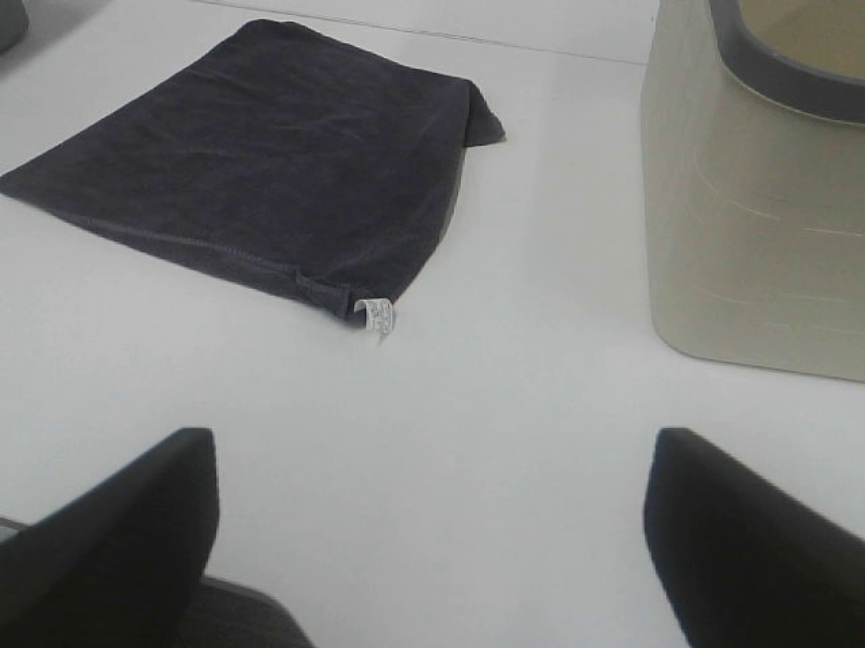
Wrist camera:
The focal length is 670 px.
**Question:** Check whether the end effector's approach axis comes within 4 cm of the tag seen at (379, 316).
**Answer:** no

**Question:** How far in front of the end effector tip, along its axis, is the tag seen at (379, 316) in cm?
**Answer:** 30.4

